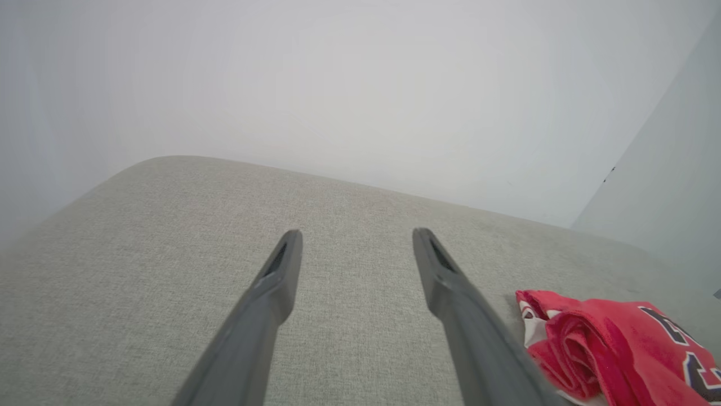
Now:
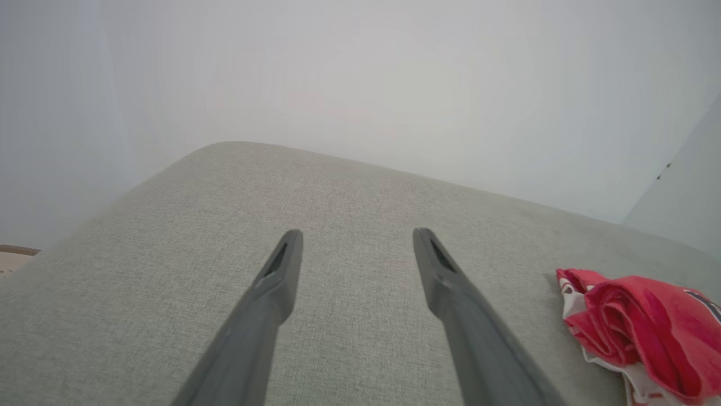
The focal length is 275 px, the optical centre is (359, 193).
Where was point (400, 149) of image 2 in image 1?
[359, 159]
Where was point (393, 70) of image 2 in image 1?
[348, 77]
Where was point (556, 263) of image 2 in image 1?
[515, 282]
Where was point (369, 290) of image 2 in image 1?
[317, 336]
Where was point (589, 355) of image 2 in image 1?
[553, 387]
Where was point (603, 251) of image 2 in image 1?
[559, 264]
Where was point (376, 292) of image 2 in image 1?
[325, 338]
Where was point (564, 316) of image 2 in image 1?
[525, 343]
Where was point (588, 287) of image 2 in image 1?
[548, 313]
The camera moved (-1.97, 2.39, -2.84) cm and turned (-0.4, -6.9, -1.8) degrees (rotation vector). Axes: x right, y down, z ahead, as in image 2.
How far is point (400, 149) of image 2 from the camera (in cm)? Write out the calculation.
Match in image 1: (359, 159)
Lens distortion: small
Corrected for the turn = (359, 159) rotated by (0.4, 6.9, 1.8) degrees = (393, 157)
Disparity in y = 157 - 149 = 8 px, too small to triangulate
Depth by eye: about 66.1 cm
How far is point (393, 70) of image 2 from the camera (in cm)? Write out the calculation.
Match in image 1: (348, 77)
Lens distortion: small
Corrected for the turn = (348, 77) rotated by (0.4, 6.9, 1.8) degrees = (385, 75)
Disparity in x = 385 - 393 = -8 px, too small to triangulate
Depth by eye: about 57.6 cm
